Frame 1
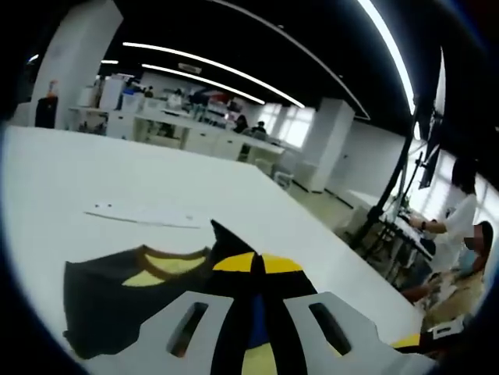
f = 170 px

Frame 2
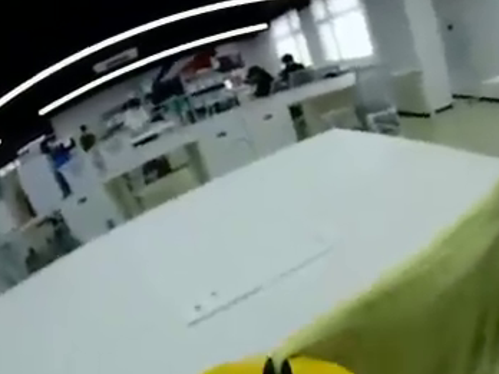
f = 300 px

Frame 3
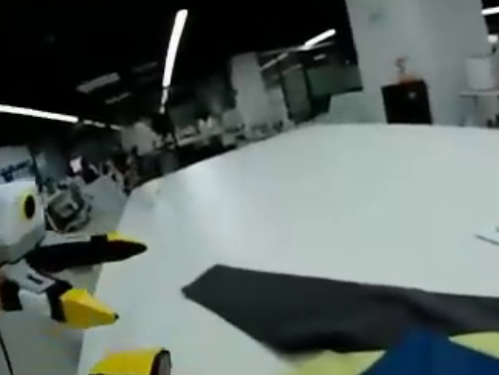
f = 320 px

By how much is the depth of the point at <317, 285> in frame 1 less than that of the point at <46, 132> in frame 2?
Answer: 4.32 meters
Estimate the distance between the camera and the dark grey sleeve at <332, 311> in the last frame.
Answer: ~0.31 meters
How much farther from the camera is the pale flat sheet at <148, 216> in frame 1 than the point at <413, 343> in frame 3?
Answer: 0.07 meters
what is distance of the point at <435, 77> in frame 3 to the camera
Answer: ~2.35 meters
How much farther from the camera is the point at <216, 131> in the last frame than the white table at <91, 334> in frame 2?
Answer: 4.68 meters
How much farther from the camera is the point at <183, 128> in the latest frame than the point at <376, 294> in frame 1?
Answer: 4.77 meters
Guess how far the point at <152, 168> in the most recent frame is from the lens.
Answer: ~5.00 meters
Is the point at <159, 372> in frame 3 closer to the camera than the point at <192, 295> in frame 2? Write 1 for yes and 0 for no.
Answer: 1
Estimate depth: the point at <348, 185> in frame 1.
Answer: ~3.94 meters
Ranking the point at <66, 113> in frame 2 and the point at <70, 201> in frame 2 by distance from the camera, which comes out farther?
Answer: The point at <66, 113> in frame 2
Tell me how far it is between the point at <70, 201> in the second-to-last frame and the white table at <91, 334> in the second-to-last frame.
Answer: ~1.88 meters
